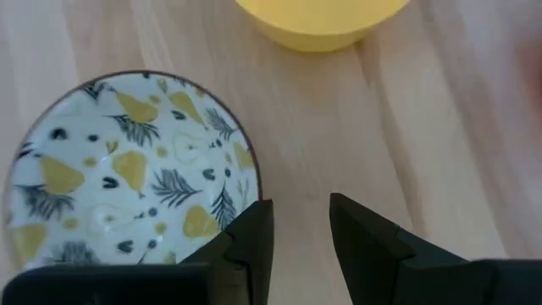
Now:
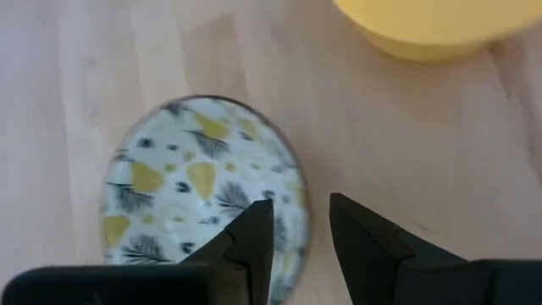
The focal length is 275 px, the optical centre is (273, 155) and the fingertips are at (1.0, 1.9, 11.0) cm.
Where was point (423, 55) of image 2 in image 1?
[307, 46]
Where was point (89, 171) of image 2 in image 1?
out of view
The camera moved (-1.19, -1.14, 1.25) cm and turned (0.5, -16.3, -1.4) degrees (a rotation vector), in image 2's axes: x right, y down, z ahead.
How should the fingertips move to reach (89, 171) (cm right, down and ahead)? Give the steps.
Same point in image 1: out of view, so can't triangulate
Estimated depth ≈ 23.9 cm
Right of the camera ≈ -16.2 cm
Down from the camera ≈ 1.4 cm
Offset = (right, down, depth) − fingertips = (-16.2, 1.4, 23.9) − (1.0, 1.9, 11.0) = (-17.2, -0.5, 12.9) cm
Is that point where the fingertips would close? no
